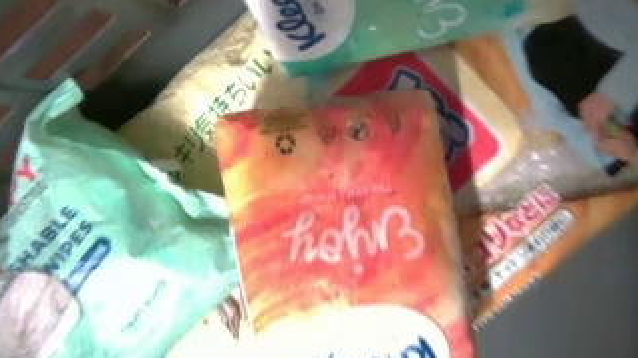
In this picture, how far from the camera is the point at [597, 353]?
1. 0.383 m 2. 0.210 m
2
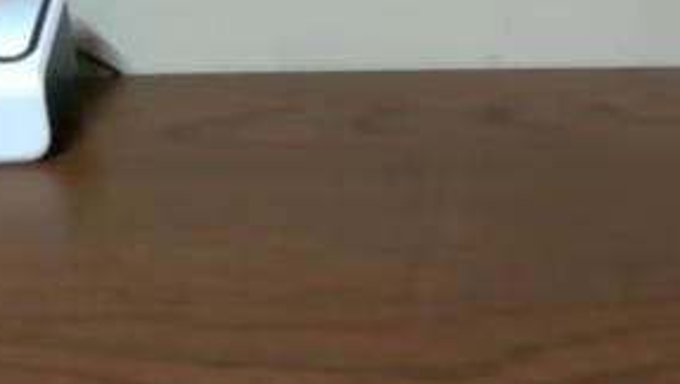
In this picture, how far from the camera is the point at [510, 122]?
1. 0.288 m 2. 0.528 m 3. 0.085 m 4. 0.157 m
2
